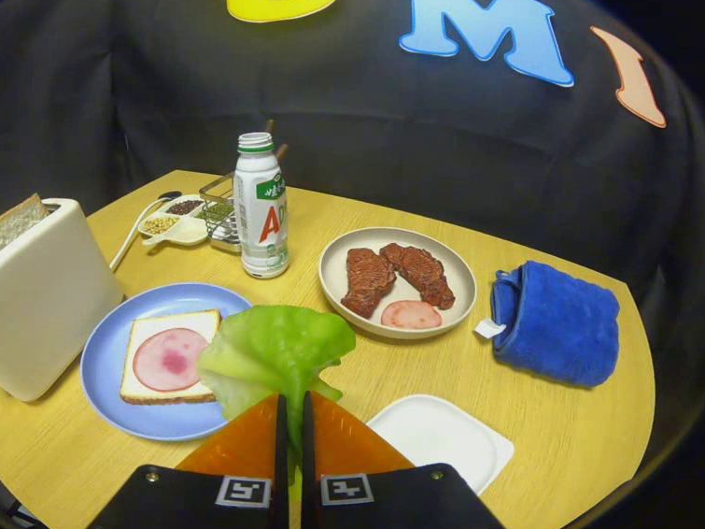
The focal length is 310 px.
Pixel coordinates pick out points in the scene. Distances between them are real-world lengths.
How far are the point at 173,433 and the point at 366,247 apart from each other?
376 millimetres

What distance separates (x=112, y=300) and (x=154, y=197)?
41.1 centimetres

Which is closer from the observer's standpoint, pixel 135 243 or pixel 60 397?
pixel 60 397

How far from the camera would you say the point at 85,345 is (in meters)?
0.223

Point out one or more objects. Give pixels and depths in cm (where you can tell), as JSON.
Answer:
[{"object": "white bottle", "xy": [260, 207], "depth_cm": 32.7}, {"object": "beige plate", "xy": [459, 282], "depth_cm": 38.9}, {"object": "white square tray", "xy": [437, 437], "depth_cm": 22.2}, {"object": "green lettuce leaf", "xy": [272, 351], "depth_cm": 14.8}, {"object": "small condiment dish", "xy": [172, 224], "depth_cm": 47.1}, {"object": "cream toaster", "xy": [31, 302]}]

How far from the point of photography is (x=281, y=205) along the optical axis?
0.344 m

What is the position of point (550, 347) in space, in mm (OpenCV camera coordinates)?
(226, 99, 276)

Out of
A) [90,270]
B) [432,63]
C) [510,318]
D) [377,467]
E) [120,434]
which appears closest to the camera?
[377,467]

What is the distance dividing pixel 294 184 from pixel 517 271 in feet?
1.734

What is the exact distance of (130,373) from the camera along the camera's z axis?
0.228 meters

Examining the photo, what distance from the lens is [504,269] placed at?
0.459m

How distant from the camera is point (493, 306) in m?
0.372

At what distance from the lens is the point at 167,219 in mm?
483

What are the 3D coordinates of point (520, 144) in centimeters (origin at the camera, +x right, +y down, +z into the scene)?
(34.2, -26.6, 49.1)

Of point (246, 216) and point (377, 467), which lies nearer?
point (377, 467)

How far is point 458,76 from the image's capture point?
0.446m

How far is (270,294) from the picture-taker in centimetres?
37.6

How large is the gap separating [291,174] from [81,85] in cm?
80.6
